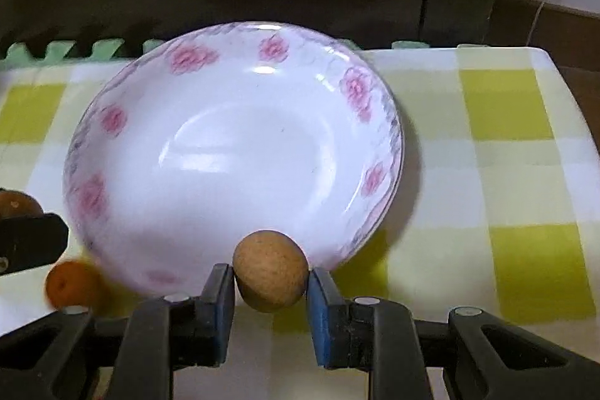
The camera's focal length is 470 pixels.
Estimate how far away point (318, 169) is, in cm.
25.9
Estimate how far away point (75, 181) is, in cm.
24.5
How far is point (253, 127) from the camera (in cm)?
28.2
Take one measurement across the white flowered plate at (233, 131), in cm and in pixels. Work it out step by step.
True size ~ 18.4 cm
Edge pixels: (63, 187), (399, 123)
Size in pixels = sqrt((399 - 63)**2 + (187 - 123)**2) = 342 px
